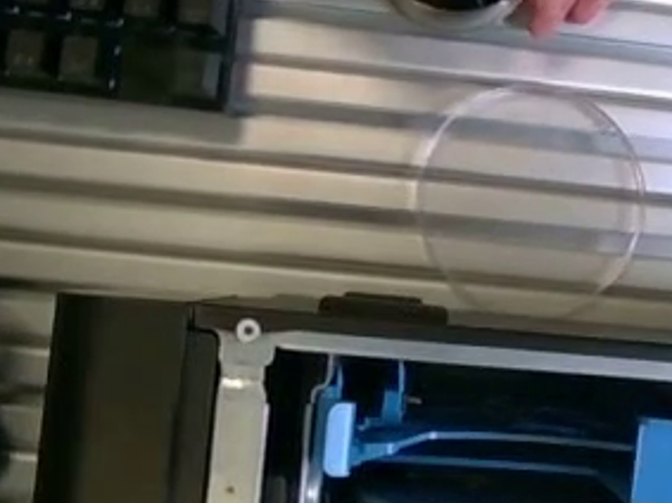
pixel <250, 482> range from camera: 0.20 m
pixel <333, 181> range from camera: 0.38 m
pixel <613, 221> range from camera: 0.38 m
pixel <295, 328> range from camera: 0.20 m
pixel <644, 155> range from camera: 0.38 m
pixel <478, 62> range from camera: 0.38 m
